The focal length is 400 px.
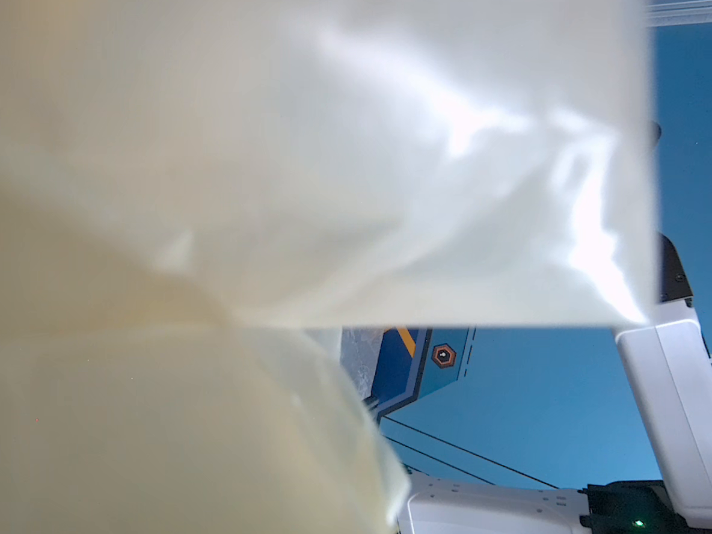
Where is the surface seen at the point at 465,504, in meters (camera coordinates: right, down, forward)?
(0.113, 0.240, 0.453)

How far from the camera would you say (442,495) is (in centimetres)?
47.2

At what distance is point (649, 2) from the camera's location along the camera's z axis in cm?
72.2

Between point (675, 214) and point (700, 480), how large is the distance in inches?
19.52

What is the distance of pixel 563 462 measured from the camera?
76.0 centimetres

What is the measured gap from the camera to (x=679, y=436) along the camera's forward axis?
14.37 inches

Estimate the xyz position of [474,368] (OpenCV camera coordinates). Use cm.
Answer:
(21.9, 18.5, 82.4)

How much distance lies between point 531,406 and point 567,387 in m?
0.065

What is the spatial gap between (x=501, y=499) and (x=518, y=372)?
38.2 cm

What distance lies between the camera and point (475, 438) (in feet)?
2.659

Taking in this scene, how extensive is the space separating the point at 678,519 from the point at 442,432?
0.488m

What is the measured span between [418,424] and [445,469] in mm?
89

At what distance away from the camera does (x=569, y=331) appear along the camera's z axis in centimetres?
77.5

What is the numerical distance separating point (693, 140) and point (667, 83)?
0.097m

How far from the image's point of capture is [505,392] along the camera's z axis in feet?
2.629

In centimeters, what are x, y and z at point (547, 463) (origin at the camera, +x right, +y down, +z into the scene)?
(32.8, 32.5, 76.9)

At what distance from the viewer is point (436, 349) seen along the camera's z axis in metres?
0.853

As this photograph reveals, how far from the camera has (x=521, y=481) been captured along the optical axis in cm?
77.9
